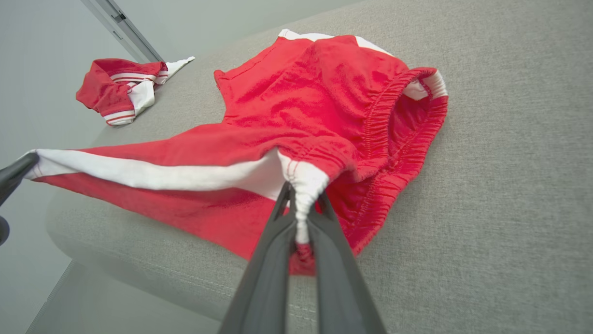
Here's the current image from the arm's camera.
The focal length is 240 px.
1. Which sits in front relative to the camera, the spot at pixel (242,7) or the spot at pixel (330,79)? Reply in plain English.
That would be the spot at pixel (330,79).
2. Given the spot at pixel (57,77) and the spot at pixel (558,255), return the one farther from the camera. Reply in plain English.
The spot at pixel (57,77) is farther.
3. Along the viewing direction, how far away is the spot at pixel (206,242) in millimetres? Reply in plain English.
Its depth is about 239 mm.
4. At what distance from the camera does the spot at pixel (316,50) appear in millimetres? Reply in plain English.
Depth: 235 mm.
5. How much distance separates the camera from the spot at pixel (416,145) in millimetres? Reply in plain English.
About 178 mm from the camera.
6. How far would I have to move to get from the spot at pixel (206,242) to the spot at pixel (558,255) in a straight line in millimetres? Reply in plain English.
Roughly 264 mm.
